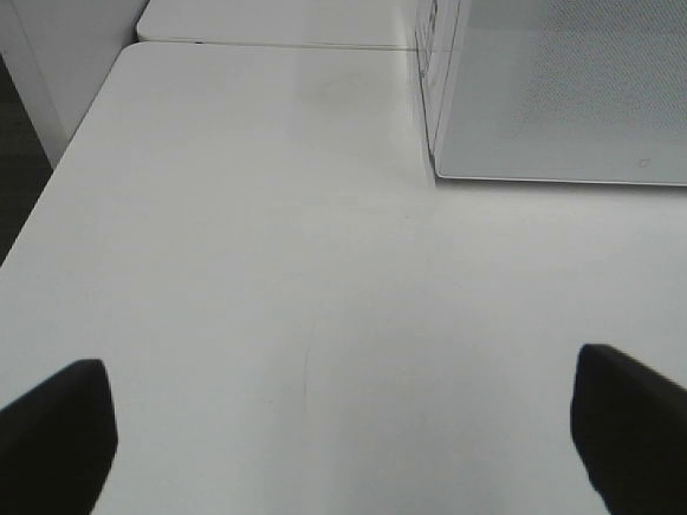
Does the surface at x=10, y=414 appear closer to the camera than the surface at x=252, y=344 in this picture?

Yes.

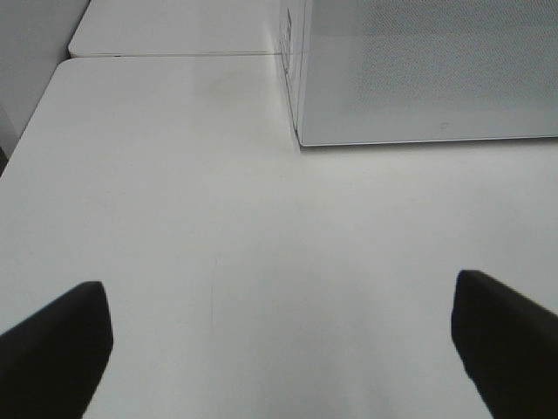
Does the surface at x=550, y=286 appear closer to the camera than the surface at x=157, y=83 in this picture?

Yes.

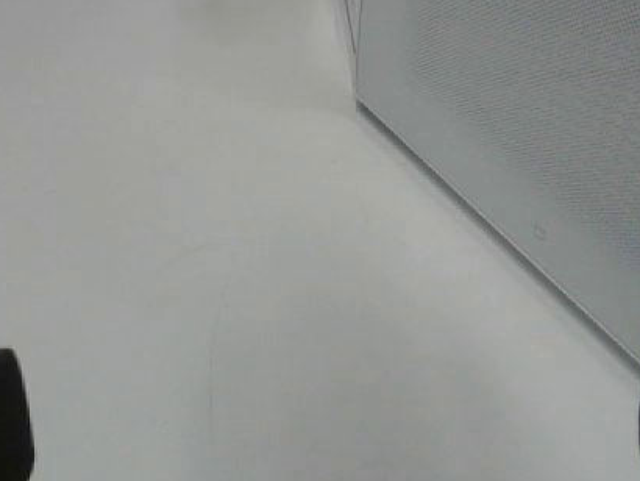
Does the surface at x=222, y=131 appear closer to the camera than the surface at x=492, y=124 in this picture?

No.

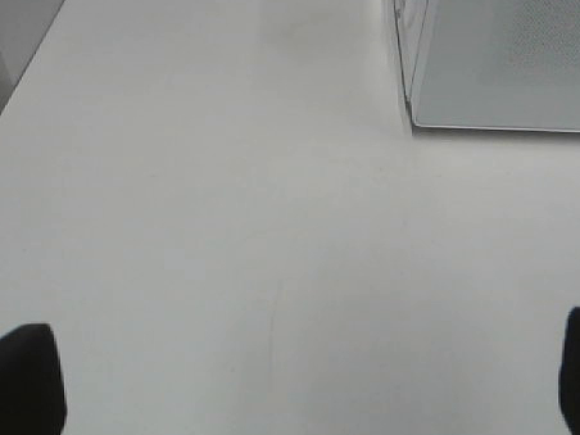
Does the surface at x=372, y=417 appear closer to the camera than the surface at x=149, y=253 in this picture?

Yes.

